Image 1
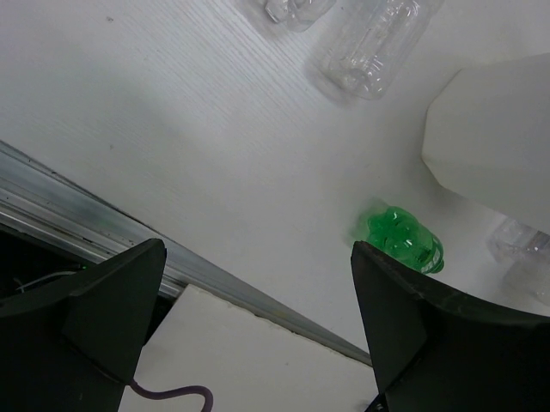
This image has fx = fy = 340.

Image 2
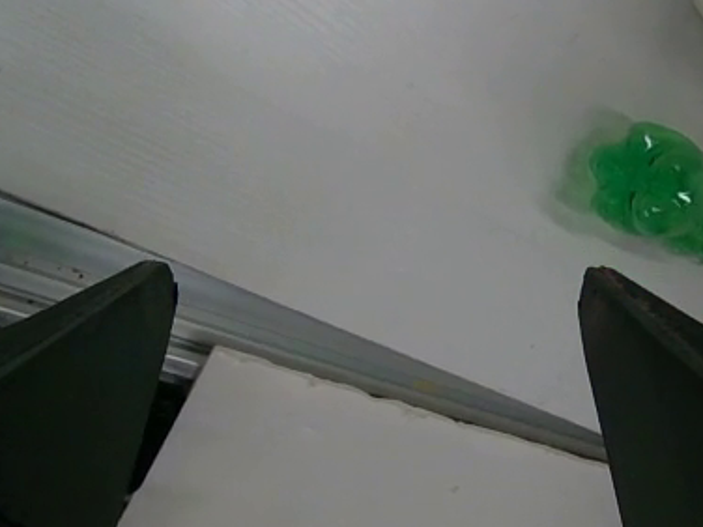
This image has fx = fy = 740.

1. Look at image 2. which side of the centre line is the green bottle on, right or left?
right
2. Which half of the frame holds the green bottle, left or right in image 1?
right
